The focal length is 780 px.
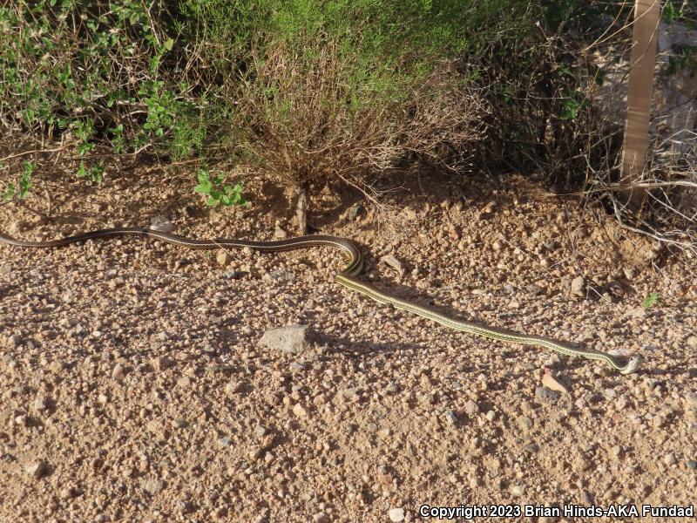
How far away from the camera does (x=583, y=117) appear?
270 inches

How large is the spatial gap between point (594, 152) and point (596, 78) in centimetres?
70

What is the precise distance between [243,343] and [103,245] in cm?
189

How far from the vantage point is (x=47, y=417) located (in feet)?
14.6

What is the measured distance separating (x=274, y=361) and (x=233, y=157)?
222 cm

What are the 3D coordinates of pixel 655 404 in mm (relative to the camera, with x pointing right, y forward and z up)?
(1889, 4820, -882)

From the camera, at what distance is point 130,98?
21.2 feet

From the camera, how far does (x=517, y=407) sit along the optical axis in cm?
471

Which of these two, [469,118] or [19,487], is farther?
[469,118]

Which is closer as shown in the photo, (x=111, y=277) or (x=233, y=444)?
(x=233, y=444)

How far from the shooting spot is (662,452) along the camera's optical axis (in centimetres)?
450

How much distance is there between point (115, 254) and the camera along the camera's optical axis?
20.6 ft

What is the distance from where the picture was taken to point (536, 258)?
6.61m

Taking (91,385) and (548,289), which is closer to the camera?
(91,385)

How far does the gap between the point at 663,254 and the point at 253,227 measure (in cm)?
356

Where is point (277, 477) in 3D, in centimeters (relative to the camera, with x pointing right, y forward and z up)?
(-38, 423, -116)

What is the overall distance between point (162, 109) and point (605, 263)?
386cm

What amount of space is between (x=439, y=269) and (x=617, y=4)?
8.57ft

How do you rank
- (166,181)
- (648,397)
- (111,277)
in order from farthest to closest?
(166,181) → (111,277) → (648,397)

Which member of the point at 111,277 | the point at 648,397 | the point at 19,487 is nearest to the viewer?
the point at 19,487

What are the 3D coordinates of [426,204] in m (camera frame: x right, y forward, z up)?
(0.69, 6.90, 0.50)

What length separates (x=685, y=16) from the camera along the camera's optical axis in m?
6.98

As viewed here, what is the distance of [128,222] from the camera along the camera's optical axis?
670cm
